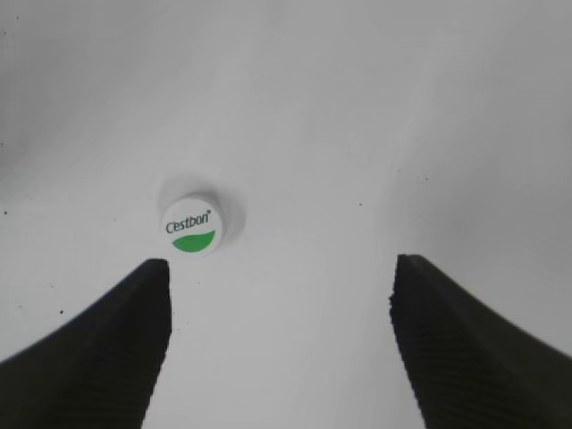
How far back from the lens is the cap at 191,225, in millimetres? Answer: Approximately 221 millimetres
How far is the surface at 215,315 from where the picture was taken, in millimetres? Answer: Approximately 229 millimetres
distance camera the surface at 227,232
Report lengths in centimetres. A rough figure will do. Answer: Approximately 22 centimetres
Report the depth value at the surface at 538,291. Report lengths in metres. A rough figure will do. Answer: Approximately 0.23 metres
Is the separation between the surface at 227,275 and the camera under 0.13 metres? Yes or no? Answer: No
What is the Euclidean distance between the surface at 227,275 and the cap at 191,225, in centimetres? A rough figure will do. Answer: Approximately 3 centimetres
